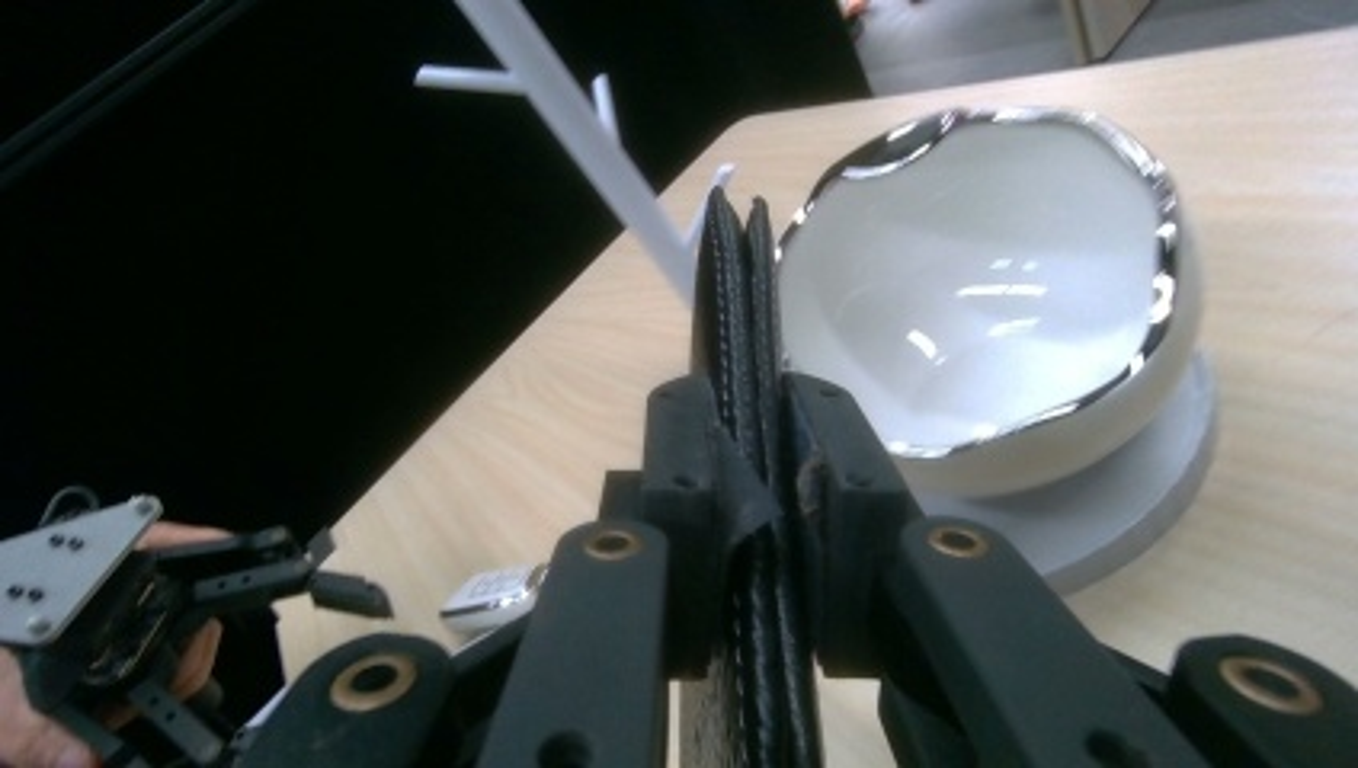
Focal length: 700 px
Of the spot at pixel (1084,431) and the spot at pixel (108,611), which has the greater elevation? It's the spot at pixel (108,611).
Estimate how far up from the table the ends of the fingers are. The drop is 0.162 m.
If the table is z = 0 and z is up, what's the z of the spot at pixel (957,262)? Its height is 0.074 m.
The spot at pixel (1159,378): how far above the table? It's 0.060 m up.
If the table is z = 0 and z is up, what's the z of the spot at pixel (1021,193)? It's 0.088 m up.
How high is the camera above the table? The camera is at 0.233 m.
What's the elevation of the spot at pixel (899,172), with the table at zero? It's 0.105 m up.
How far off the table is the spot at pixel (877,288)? Its height is 0.077 m.
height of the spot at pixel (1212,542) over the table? Its height is 0.000 m.
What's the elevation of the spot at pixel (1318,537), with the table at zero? Its height is 0.000 m.
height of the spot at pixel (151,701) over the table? Its height is 0.104 m.
